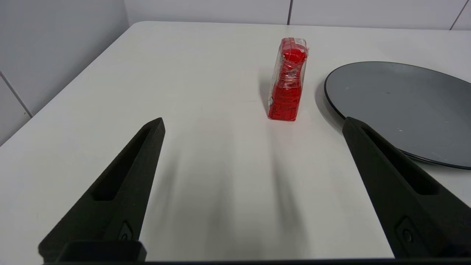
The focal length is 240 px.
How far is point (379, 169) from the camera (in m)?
0.092
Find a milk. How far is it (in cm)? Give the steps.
Location: (287, 79)
Endpoints: (279, 120), (295, 37)
Size in the image = √((295 - 279)² + (120 - 37)²) = 85 px
Physical size ≈ 9.6 cm
Distance = focal length × physical size / size in the image = 240 × 9.6 / 85 = 27.1 cm
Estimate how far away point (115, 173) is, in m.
0.084
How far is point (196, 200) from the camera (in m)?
0.209
